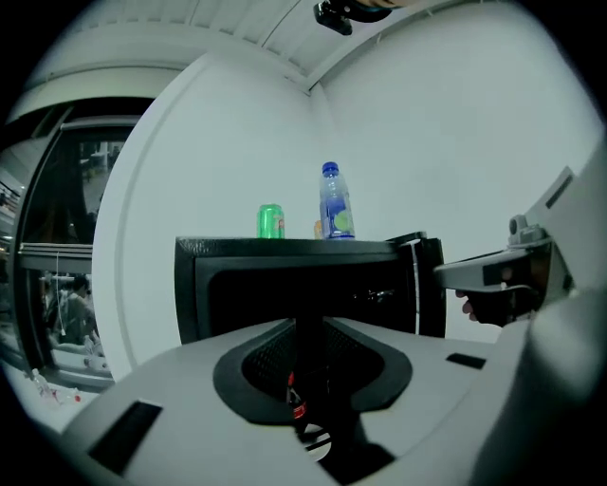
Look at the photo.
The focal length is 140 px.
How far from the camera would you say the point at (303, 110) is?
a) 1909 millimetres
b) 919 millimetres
b) 919 millimetres
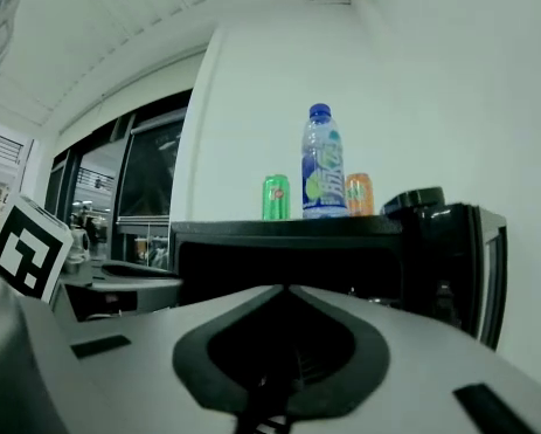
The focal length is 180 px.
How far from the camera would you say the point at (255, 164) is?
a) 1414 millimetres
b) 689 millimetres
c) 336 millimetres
b) 689 millimetres
